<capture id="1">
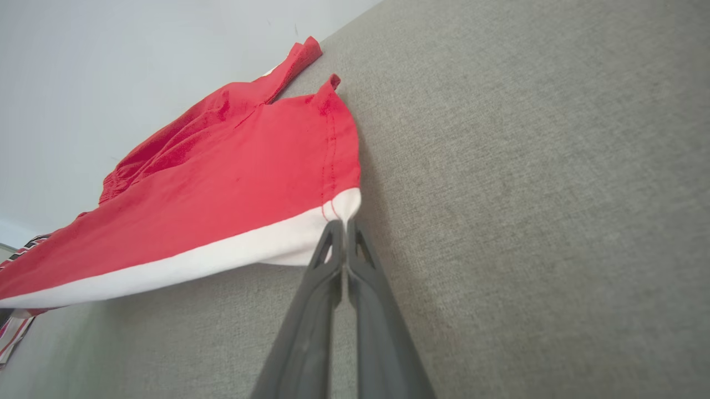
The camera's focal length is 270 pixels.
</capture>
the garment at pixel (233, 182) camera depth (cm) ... 18
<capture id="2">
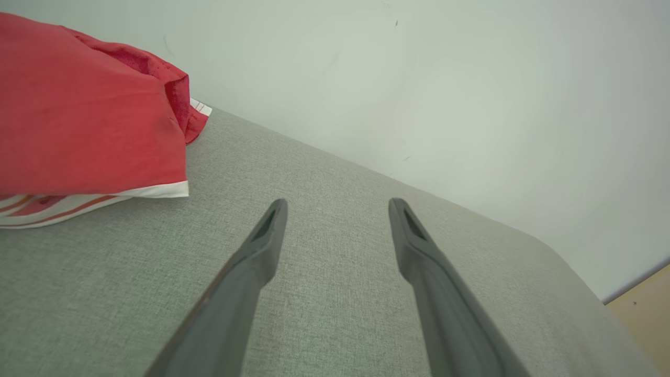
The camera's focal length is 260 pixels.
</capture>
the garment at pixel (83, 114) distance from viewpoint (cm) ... 15
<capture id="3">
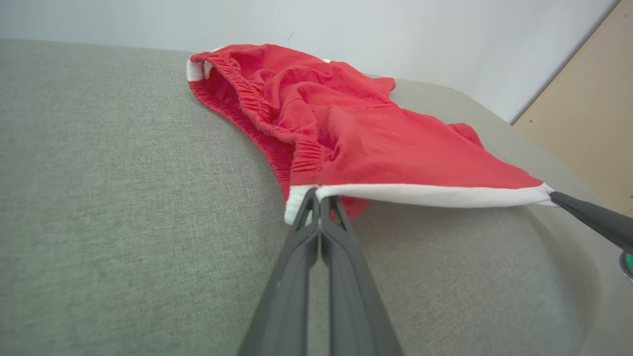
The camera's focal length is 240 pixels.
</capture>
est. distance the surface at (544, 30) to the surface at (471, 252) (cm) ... 109
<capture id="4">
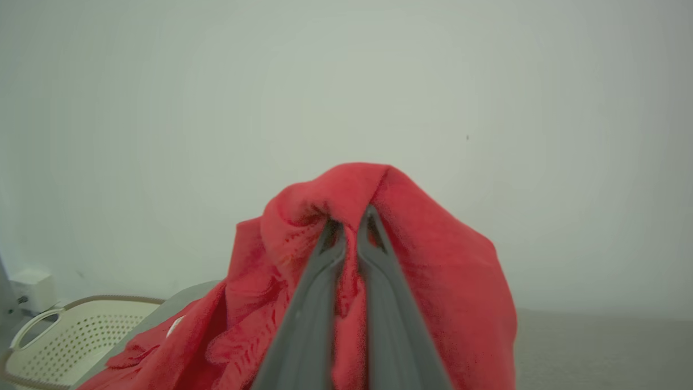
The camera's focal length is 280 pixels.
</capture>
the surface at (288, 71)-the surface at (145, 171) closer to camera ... surface at (288, 71)
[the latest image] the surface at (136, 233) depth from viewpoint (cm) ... 56
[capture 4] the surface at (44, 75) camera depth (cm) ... 48
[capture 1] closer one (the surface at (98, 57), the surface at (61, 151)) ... surface at (98, 57)
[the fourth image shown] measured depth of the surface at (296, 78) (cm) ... 45
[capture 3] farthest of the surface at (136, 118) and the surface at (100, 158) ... surface at (136, 118)
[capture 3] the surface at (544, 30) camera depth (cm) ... 80
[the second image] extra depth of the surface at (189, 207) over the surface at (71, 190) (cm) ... 8
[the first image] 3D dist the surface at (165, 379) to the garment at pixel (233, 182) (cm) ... 13
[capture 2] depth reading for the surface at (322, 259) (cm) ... 23
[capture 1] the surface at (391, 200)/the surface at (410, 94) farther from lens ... surface at (410, 94)
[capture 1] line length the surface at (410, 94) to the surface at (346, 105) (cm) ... 5
